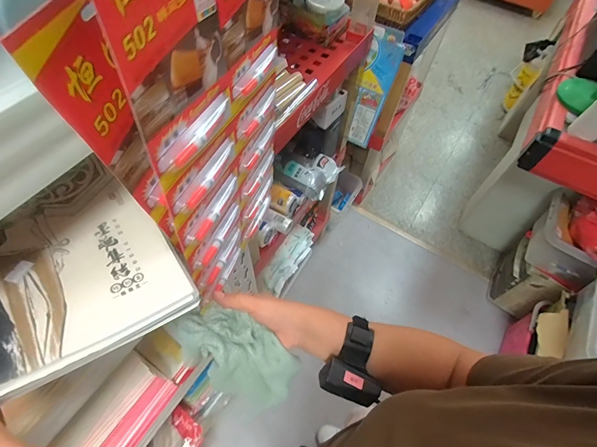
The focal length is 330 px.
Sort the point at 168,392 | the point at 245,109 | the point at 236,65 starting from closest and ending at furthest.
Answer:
the point at 236,65 < the point at 245,109 < the point at 168,392

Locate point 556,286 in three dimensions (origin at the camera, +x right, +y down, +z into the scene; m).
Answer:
(0.886, 0.217, 1.134)

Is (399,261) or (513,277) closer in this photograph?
(513,277)

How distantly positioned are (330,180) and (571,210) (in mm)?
830

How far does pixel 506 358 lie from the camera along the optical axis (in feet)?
1.066

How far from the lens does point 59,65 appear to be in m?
0.176

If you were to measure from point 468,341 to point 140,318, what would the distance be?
1381 mm

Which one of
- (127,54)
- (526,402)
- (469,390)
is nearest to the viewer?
(127,54)

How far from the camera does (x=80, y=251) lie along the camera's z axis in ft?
1.020

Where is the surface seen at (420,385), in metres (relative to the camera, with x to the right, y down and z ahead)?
(0.143, 0.191, 0.390)

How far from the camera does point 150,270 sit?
0.307 meters

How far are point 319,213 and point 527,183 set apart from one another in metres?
0.789

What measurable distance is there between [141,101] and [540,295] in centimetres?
143.6

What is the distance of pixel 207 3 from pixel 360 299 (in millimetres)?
1352

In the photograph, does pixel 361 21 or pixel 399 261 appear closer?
pixel 361 21

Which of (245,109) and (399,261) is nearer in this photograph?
(245,109)

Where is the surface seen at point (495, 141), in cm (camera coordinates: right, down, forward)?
(111.2, -46.3, 187.1)

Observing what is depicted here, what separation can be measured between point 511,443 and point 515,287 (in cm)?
126.0

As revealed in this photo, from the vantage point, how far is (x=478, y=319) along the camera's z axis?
1366 mm

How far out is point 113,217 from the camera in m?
0.335

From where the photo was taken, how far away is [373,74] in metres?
0.860

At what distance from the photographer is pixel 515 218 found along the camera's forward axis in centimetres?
143.1

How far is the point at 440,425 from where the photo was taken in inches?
10.14
